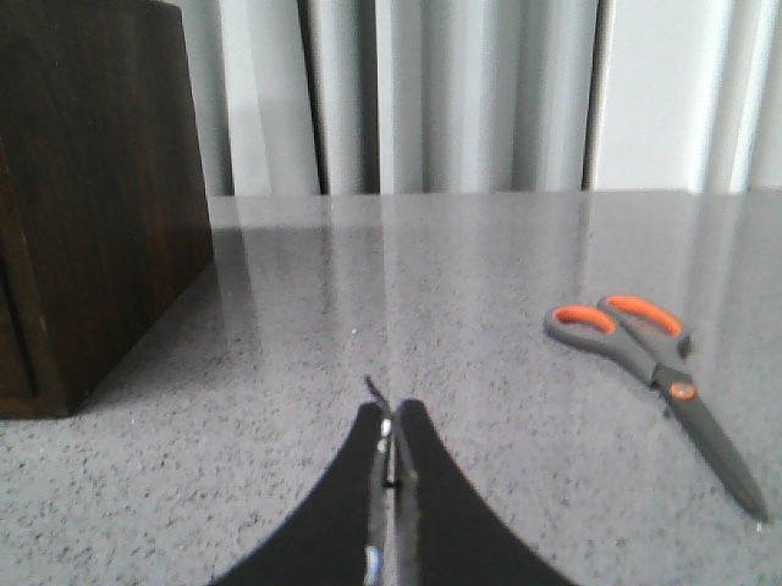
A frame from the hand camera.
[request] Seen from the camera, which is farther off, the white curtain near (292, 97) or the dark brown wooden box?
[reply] the white curtain
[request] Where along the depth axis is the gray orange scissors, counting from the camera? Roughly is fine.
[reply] about 35 centimetres
